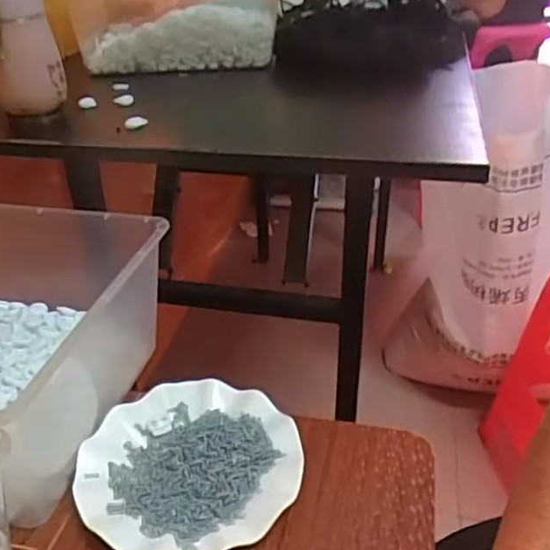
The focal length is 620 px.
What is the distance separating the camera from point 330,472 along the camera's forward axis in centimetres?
53.0

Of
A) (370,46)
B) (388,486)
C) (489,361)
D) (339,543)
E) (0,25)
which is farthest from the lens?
(489,361)

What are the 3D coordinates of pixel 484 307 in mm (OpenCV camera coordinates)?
(384, 60, 1144)

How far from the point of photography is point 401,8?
967 millimetres

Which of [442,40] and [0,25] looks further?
[442,40]

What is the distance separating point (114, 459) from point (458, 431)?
0.935m

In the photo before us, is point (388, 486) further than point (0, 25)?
No

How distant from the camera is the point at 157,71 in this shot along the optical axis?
87.0 cm

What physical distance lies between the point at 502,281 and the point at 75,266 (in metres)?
0.745

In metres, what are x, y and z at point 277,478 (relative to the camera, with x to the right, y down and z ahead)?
(0.002, 0.168, 0.502)

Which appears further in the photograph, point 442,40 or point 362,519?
point 442,40

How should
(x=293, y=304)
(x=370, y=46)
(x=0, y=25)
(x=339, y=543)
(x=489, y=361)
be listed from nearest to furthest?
1. (x=339, y=543)
2. (x=0, y=25)
3. (x=293, y=304)
4. (x=370, y=46)
5. (x=489, y=361)

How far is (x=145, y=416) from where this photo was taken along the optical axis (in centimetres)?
56.5

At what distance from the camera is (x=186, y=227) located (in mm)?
1824

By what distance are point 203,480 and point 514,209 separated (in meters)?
0.749

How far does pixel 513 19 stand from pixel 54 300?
159.8 centimetres

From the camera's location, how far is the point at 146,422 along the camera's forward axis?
0.560m

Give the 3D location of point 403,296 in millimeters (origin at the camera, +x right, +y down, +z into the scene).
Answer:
(384, 67, 1860)

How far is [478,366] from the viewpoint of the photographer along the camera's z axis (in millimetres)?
1249

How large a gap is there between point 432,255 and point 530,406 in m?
0.372

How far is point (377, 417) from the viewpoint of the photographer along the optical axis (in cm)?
135.6

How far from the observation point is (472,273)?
1138 mm

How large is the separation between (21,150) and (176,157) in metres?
0.175
